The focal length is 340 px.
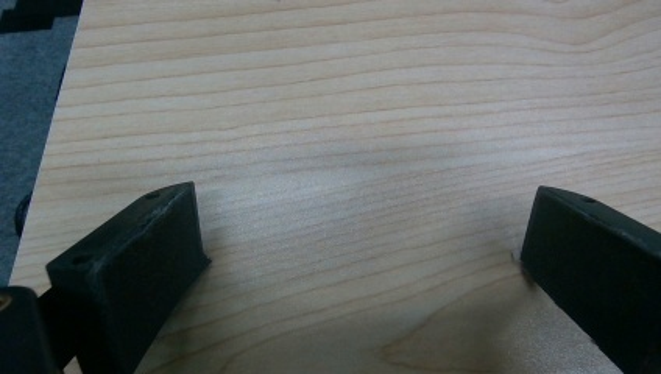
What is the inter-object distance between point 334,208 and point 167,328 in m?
0.056

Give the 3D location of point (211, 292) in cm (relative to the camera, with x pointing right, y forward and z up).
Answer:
(-3.3, 9.4, -2.9)

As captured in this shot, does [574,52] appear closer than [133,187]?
No

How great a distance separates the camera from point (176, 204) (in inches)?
2.90

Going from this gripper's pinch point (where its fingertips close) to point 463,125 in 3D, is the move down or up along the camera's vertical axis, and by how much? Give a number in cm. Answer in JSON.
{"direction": "up", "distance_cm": 2.9}

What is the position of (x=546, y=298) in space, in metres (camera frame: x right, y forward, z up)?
(0.059, 0.092, -0.030)

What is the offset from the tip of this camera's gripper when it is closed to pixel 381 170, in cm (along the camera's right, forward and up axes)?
(0.7, -0.4, 1.3)

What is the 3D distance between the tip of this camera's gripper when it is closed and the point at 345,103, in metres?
0.038

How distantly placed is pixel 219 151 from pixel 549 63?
0.127m

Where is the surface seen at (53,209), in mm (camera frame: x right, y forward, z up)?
(-87, 106, -7)

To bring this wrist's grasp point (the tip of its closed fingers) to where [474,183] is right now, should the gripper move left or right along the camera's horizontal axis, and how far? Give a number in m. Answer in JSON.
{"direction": "right", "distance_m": 0.036}

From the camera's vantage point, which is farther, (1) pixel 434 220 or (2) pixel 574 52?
(2) pixel 574 52

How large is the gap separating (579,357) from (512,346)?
0.052 feet

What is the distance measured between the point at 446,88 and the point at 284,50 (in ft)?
0.208

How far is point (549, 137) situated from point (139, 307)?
5.02 inches

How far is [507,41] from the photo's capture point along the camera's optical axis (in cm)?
13.3

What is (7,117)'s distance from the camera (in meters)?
0.836

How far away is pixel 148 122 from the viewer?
4.67 inches

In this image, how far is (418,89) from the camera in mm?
123

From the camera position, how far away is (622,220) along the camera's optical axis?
0.066 metres

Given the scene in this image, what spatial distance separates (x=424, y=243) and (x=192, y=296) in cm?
6.8

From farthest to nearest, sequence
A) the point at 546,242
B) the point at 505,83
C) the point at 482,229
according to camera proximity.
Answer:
the point at 505,83, the point at 482,229, the point at 546,242

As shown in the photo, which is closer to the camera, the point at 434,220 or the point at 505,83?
the point at 434,220

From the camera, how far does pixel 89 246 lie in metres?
0.059

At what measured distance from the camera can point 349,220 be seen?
10.3 centimetres

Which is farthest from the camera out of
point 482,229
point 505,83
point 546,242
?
point 505,83

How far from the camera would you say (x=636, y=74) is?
12.5 cm
